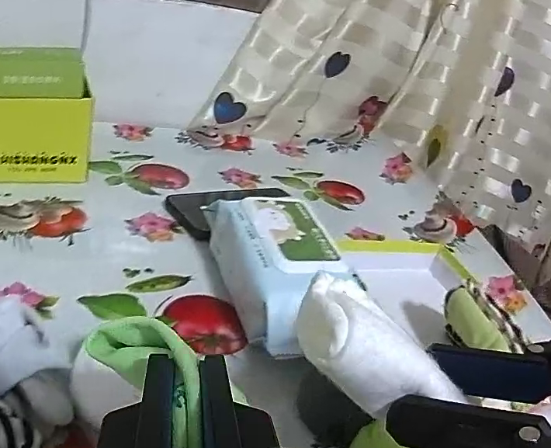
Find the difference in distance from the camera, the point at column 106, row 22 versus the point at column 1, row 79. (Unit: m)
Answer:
0.18 meters
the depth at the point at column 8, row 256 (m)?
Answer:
0.34 meters
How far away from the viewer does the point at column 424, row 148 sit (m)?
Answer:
0.82 meters
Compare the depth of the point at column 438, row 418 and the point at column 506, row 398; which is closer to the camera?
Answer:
the point at column 438, row 418
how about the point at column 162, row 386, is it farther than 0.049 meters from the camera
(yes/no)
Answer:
yes
